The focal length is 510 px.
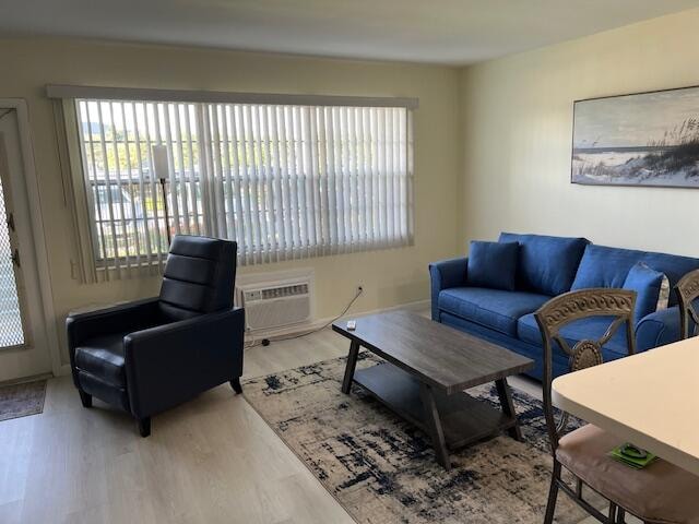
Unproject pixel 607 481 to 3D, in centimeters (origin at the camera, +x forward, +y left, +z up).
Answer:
(154, -78, -67)

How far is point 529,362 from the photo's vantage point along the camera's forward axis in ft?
8.45

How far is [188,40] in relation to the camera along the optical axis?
3.64 metres

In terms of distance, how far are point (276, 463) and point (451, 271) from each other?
226 cm

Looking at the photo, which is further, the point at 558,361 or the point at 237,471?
the point at 558,361

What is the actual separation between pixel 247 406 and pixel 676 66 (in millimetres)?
3527

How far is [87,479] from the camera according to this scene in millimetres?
2488

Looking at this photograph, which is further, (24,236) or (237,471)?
(24,236)

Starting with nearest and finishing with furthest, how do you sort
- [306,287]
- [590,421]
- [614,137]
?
[590,421] → [614,137] → [306,287]

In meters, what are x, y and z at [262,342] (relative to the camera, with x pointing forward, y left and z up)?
(4.34, 0.74, -0.68)

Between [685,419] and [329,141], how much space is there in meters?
3.78

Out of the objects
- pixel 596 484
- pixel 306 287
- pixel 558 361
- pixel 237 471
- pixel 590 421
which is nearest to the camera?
pixel 590 421

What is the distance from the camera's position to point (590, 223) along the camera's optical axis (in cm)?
401

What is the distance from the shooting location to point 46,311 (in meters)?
3.71

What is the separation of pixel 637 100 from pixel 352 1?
6.96 ft

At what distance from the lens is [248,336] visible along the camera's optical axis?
434 cm

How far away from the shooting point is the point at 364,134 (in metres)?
4.66

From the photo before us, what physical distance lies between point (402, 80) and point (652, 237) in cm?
255

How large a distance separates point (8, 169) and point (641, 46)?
14.6ft

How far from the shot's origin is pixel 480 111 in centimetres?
492

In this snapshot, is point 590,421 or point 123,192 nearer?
point 590,421

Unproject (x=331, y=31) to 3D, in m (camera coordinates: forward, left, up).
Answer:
(3.44, 0.12, 1.56)

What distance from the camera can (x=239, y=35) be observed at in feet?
11.5
